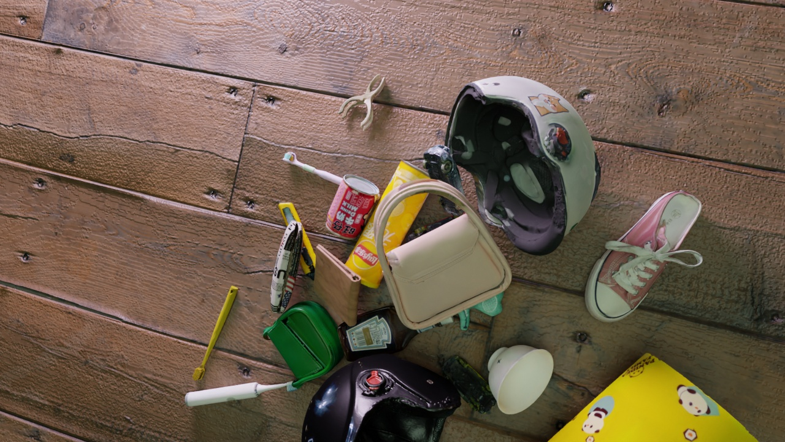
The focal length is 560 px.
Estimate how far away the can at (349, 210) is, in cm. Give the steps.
Endpoints: (364, 178), (336, 234)
Real size ≈ 10.7 cm
Size in pixels = sqrt((364 - 336)^2 + (234 - 178)^2) = 63 px
Distance = focal length * real size / size in pixels = 560 * 10.7 / 63 = 95.1 cm
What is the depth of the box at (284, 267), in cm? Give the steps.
Endpoints: (297, 221), (275, 312)
Real size ≈ 16.1 cm
Size in pixels = sqrt((297 - 275)^2 + (312 - 221)^2) = 94 px
Distance = focal length * real size / size in pixels = 560 * 16.1 / 94 = 95.9 cm
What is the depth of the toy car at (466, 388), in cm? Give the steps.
Endpoints: (447, 358), (490, 410)
Real size ≈ 11.3 cm
Size in pixels = sqrt((490 - 447)^2 + (410 - 358)^2) = 67 px
Distance = focal length * real size / size in pixels = 560 * 11.3 / 67 = 94.4 cm
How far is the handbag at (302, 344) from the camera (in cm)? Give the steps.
Endpoints: (287, 308), (325, 374)
Real size ≈ 13.2 cm
Size in pixels = sqrt((325 - 287)^2 + (374 - 308)^2) = 76 px
Distance = focal length * real size / size in pixels = 560 * 13.2 / 76 = 97.3 cm
